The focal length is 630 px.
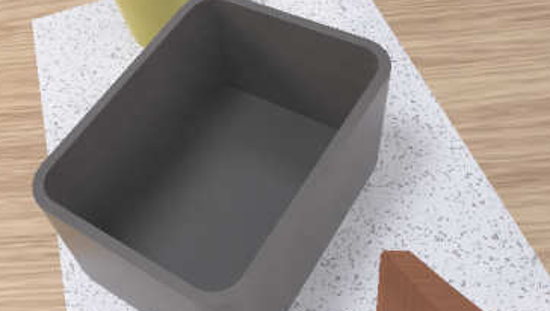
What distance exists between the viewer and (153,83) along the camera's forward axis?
36.3cm

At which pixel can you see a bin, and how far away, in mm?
[219,168], 399 mm

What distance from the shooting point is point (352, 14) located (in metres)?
0.473

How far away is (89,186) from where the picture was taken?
1.135 feet

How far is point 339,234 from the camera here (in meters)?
0.374

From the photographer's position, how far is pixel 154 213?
0.382 meters

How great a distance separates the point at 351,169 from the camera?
0.343 m

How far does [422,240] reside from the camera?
37.1cm
